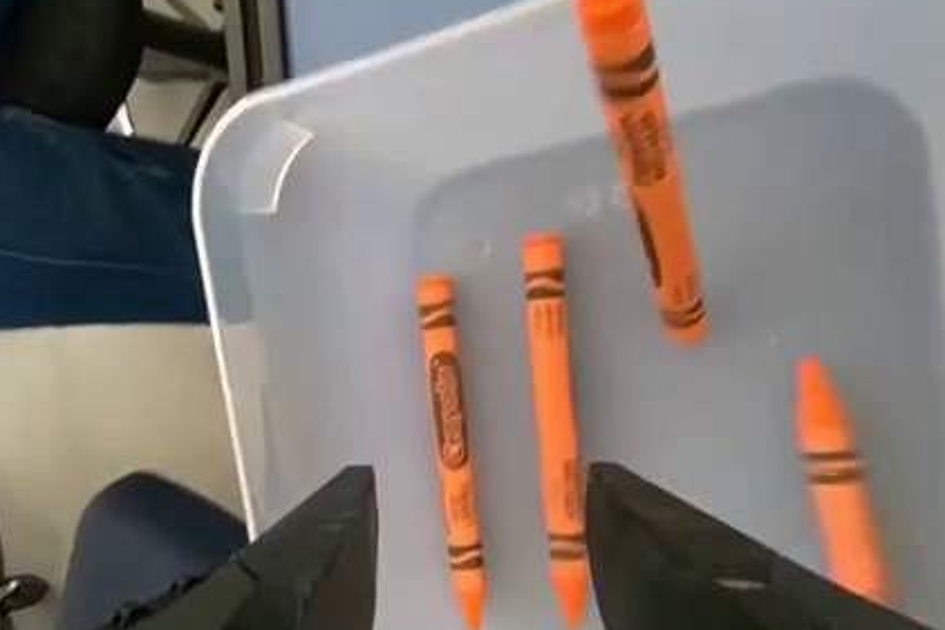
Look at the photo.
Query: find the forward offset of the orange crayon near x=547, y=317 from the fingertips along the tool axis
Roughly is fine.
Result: Something like 6cm.
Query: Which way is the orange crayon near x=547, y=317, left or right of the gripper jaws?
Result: Should be right.
